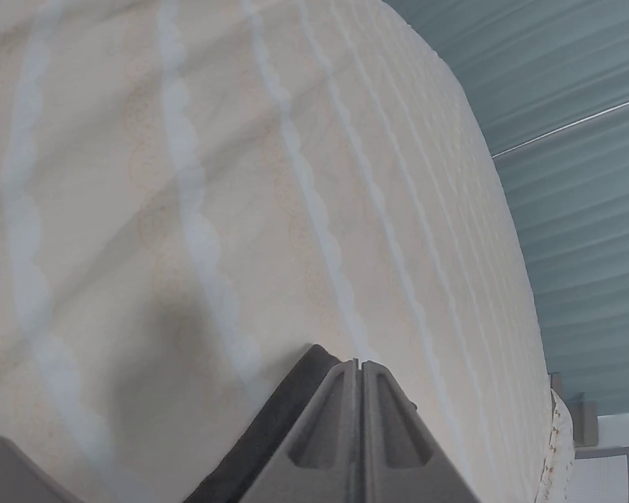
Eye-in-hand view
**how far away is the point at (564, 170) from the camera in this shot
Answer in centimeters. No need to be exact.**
The camera is 84 cm from the point at (564, 170).

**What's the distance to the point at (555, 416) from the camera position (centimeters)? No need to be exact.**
Roughly 75 cm.

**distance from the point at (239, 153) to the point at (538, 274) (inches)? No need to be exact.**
Straight line: 59 in.

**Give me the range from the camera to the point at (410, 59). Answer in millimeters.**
Roughly 450 mm from the viewpoint.

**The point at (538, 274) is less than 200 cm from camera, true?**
Yes.

